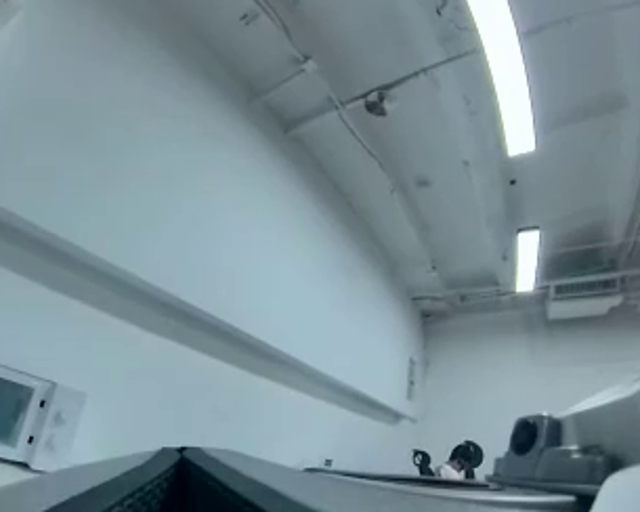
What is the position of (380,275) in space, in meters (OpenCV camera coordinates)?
(0.674, 0.213, 3.708)

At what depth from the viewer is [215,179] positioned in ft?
5.319

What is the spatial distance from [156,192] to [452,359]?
480.6 cm

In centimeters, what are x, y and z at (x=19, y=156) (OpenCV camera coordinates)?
(-96.6, -39.2, 73.8)

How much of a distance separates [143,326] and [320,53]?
214.5cm

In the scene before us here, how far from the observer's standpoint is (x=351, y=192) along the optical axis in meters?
3.142

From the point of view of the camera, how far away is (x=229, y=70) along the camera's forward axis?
6.593 feet

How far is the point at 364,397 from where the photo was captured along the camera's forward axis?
295.7 centimetres

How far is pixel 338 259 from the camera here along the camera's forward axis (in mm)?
2781

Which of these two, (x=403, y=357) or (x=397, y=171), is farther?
(x=403, y=357)

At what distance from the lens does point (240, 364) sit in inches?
67.65

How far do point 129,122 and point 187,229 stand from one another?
22.27 inches

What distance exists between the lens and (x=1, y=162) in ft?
2.212

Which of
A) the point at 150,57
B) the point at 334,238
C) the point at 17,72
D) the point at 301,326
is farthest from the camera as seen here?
the point at 334,238

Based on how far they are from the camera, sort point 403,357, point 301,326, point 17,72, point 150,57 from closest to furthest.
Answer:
1. point 17,72
2. point 150,57
3. point 301,326
4. point 403,357

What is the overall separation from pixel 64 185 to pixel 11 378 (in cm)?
72.0

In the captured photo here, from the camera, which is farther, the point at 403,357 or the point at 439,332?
the point at 439,332

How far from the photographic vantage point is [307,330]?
213.7cm

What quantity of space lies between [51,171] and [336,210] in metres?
2.356

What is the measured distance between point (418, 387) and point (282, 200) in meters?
3.728

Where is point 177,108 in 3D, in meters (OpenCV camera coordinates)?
(-0.683, -0.803, 1.488)

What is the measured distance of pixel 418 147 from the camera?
294.5 centimetres

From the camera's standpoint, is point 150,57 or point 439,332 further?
point 439,332
